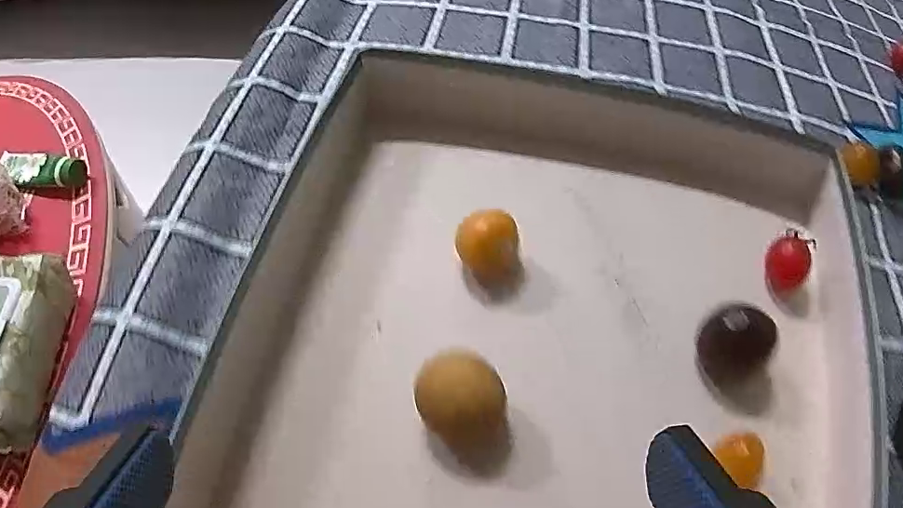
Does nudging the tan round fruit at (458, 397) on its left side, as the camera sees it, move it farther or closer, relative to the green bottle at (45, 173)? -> Farther.
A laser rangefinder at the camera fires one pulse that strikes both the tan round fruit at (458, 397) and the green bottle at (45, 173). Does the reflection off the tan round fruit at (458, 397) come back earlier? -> Yes.
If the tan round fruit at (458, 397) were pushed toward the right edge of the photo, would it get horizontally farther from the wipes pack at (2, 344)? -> Yes.
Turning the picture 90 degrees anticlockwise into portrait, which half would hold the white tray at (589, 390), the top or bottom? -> Top.
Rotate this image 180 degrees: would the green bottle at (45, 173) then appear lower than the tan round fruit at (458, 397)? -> Yes.
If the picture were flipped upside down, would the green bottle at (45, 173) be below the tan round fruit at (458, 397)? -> Yes.
